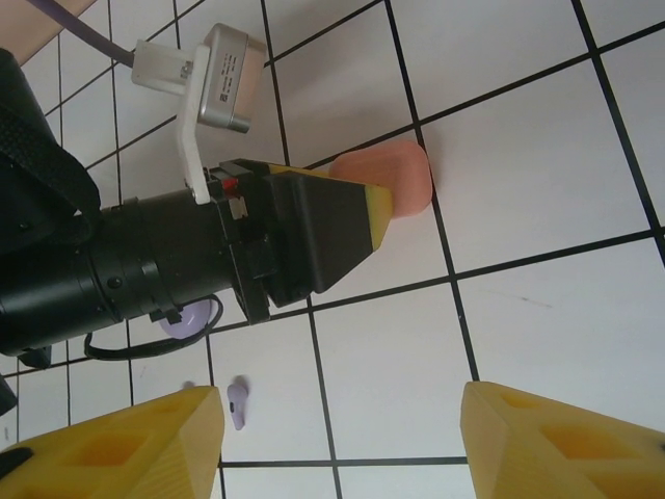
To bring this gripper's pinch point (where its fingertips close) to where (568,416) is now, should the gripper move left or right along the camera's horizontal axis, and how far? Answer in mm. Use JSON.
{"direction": "right", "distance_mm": 40}

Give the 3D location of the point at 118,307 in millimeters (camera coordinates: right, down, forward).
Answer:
(-91, 23, 174)

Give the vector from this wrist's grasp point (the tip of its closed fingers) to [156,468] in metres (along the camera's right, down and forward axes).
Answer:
(-0.029, -0.002, -0.031)

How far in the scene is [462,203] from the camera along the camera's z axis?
242mm

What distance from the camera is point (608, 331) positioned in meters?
0.200

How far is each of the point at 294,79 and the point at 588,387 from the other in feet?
0.911

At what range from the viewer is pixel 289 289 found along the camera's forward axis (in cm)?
20.1

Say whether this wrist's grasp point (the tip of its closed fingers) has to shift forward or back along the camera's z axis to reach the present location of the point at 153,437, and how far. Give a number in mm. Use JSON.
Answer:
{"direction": "back", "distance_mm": 26}

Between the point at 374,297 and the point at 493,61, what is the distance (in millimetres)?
159

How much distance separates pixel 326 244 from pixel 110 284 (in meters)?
0.098

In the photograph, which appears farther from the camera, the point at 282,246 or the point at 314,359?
the point at 314,359

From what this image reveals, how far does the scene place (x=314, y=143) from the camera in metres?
0.298

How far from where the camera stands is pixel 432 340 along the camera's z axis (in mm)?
242

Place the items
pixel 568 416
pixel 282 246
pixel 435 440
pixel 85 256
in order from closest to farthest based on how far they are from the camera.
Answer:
pixel 568 416
pixel 85 256
pixel 282 246
pixel 435 440

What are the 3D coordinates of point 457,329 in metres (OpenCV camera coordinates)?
(0.072, 0.043, 0.236)

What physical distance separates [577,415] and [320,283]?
147 millimetres

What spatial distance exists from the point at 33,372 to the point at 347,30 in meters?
0.475

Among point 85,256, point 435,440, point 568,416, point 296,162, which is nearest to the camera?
point 568,416

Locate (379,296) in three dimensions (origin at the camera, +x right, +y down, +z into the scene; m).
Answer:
(0.030, 0.027, 0.261)

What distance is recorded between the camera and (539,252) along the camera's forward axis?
219 millimetres

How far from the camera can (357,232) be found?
22.1cm

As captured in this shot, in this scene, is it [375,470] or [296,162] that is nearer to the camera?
[375,470]

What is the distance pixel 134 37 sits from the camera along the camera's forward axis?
1.392 ft

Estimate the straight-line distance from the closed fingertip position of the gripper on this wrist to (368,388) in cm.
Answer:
17.3

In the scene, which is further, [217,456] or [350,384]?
[350,384]

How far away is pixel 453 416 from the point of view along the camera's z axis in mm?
231
